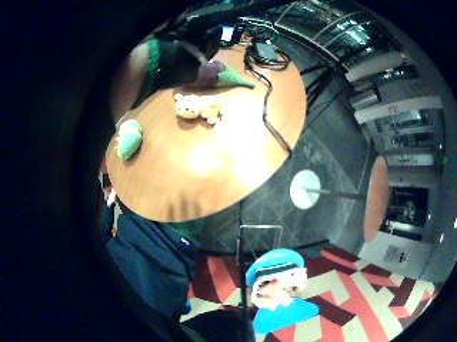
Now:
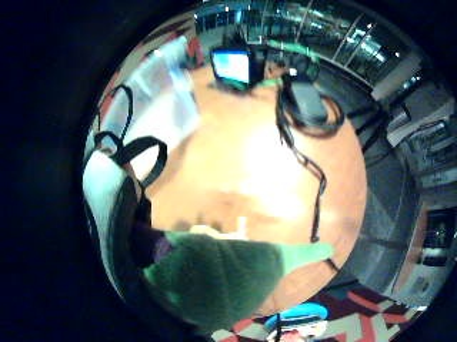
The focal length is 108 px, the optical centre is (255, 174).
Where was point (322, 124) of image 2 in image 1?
[273, 63]
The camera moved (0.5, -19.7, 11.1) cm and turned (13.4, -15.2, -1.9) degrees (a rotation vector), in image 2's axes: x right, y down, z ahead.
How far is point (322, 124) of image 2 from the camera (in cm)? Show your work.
In image 1: (273, 63)
Lens distortion: too large to triangulate
Estimated depth: about 17.0 cm
